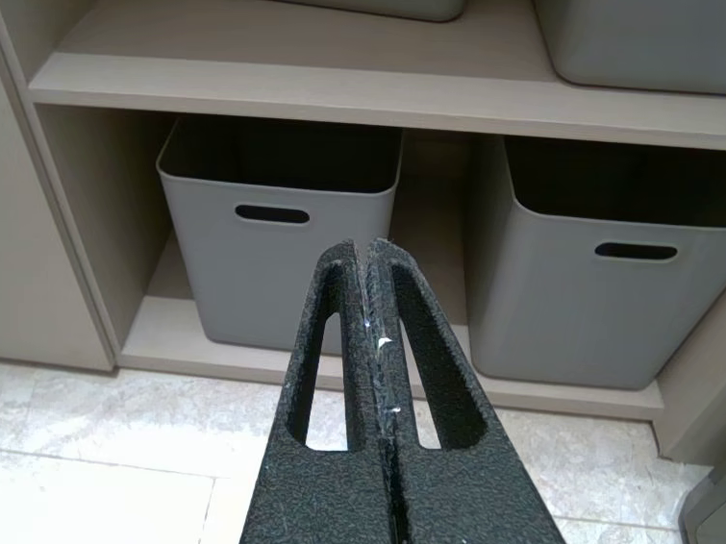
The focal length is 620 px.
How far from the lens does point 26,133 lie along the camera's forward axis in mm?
563

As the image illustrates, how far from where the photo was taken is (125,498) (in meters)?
0.738

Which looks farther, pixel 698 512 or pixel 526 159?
pixel 526 159

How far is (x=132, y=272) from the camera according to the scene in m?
0.851

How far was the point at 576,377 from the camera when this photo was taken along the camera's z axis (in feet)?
2.799

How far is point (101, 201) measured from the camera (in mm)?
726

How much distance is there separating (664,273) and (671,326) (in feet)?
0.348

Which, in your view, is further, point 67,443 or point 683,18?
point 67,443

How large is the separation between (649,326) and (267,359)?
0.481 metres

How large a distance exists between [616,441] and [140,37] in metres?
0.767

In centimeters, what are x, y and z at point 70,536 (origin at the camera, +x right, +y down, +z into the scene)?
(-34.4, 31.1, 70.1)

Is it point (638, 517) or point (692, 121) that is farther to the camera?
point (638, 517)

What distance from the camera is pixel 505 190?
0.685 m

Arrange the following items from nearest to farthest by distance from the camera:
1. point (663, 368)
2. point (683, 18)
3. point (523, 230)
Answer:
point (683, 18)
point (523, 230)
point (663, 368)

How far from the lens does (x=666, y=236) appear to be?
65.2cm

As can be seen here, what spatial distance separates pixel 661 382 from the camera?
860 millimetres

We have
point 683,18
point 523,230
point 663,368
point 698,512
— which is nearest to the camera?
point 683,18

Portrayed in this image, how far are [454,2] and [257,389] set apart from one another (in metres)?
0.543

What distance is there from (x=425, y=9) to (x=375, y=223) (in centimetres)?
22.7

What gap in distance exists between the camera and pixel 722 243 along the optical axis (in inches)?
25.99

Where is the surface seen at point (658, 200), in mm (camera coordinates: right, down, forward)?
(389, -95, 863)

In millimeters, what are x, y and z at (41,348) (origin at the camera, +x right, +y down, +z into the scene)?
(-438, 103, 815)

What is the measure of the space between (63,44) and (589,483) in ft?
2.603
